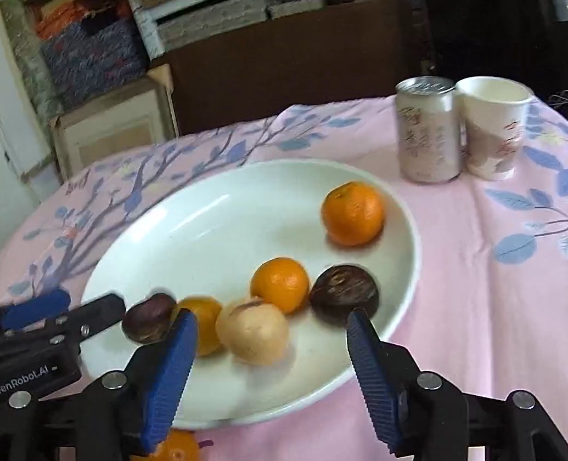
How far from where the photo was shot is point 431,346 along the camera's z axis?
6.92 inches

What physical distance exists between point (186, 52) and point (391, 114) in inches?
34.33

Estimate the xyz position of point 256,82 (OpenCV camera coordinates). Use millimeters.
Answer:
(-87, -481, 1021)

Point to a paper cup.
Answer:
(494, 127)

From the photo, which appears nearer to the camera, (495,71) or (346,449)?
(346,449)

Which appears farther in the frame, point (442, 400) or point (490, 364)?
point (490, 364)

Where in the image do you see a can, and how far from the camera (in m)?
(429,130), 0.264 m

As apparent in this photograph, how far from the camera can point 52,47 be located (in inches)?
43.03

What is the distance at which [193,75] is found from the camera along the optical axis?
1.039 metres

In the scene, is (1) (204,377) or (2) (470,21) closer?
(1) (204,377)

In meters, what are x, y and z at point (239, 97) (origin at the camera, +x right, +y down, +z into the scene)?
(-0.146, -0.443, 1.055)

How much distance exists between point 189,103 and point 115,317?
1.068 meters

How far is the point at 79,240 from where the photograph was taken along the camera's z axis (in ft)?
1.243

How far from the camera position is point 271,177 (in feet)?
1.067

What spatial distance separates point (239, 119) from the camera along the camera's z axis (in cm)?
109.6

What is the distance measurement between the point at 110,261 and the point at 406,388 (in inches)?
10.67

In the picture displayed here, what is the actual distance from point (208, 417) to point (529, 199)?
0.972 feet

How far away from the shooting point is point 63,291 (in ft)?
0.684

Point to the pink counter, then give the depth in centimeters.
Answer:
[519,306], 17.0 centimeters

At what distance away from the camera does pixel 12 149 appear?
1.053 metres
